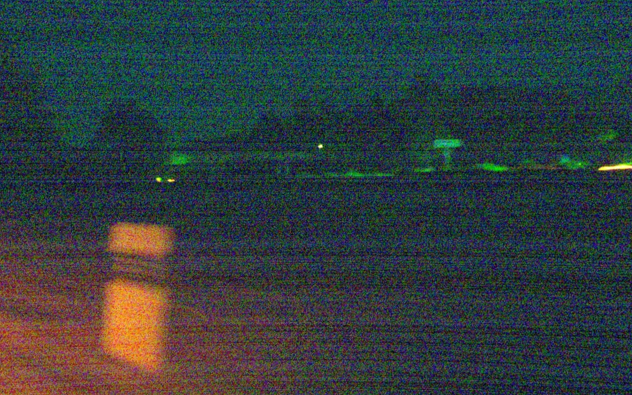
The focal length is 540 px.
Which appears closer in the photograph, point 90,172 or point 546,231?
point 546,231

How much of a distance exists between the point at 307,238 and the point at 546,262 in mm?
5628

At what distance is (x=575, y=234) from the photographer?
11612mm

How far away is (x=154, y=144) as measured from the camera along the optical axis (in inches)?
2872

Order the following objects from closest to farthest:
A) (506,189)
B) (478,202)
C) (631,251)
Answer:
(631,251) → (478,202) → (506,189)

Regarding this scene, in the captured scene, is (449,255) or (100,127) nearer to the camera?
(449,255)

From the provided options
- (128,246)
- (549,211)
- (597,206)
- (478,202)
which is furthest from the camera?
(478,202)

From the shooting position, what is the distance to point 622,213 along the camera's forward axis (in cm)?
1559

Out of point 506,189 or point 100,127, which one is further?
point 100,127

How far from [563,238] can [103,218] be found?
1576 cm

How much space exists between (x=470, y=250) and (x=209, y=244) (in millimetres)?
5555

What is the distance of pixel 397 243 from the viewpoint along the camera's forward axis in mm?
11285

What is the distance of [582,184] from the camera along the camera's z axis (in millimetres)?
30688

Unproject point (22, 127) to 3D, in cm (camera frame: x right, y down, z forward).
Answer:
(-1869, -435, 3442)

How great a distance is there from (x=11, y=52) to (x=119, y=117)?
42.6 metres

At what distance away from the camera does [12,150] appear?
3545cm

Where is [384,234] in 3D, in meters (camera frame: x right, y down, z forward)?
(1.61, 0.84, 12.93)

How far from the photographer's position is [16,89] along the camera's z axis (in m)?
35.7

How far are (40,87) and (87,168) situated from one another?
24.7 meters

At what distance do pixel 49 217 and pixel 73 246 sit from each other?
9.91m

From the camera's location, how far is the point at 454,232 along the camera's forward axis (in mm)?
12570

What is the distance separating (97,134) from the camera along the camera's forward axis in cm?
7681

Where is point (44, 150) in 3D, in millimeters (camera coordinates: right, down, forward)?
(-18633, -3184, 37191)
